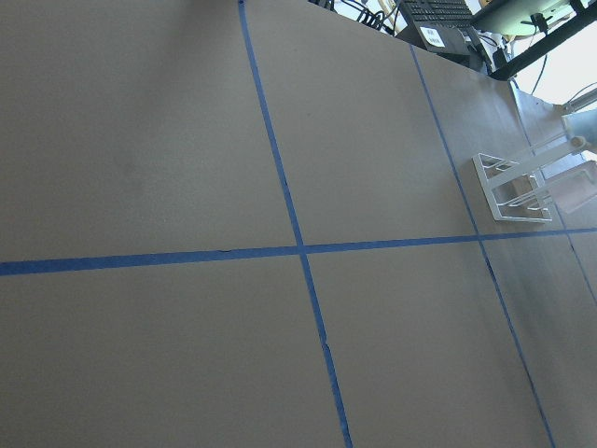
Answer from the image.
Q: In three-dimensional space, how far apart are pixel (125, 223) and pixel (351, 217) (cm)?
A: 28.1 cm
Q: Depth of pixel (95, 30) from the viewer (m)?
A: 0.422 m
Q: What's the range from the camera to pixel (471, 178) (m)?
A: 0.797 m
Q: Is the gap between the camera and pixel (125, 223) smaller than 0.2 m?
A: no
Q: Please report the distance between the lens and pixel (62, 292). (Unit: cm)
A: 32.3 cm
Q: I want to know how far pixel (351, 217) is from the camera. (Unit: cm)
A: 55.3 cm
